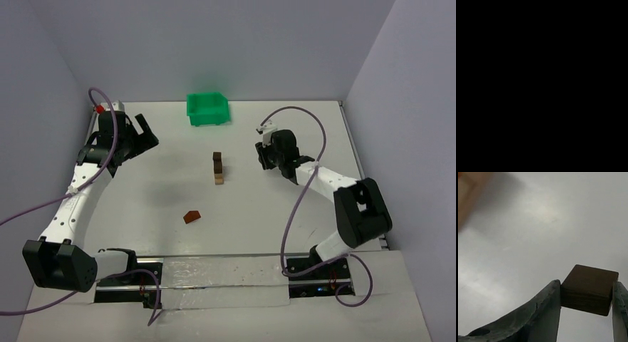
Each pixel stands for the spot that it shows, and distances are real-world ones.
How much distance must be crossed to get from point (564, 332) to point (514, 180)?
6.27 inches

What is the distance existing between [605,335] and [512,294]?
0.10m

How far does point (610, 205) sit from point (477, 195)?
0.13 meters

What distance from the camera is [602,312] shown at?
0.14 m

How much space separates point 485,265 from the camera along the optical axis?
0.27 metres

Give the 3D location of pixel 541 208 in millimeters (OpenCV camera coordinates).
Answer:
(-1, -48, 257)

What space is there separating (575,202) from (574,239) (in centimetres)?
3.7

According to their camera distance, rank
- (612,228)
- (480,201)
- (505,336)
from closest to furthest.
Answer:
(505,336), (612,228), (480,201)

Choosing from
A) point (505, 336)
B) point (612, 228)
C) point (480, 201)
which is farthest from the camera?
point (480, 201)

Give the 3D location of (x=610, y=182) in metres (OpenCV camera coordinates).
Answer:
(0.067, -0.075, 0.246)

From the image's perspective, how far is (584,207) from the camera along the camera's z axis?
25.0 cm

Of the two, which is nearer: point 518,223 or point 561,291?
point 561,291

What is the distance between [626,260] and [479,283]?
0.15 metres

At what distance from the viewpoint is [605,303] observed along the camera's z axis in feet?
0.45

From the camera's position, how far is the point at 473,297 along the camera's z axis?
266 millimetres

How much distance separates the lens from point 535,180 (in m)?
0.26

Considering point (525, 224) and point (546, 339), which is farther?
point (525, 224)

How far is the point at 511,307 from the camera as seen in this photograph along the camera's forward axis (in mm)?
258

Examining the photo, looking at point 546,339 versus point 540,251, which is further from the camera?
point 540,251

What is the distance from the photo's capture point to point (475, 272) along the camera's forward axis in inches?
10.50

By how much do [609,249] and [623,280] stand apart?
3.3 centimetres

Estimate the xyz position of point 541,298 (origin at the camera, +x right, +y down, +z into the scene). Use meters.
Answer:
(0.000, 0.019, 0.116)

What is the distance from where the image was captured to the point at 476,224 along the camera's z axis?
26.9 centimetres
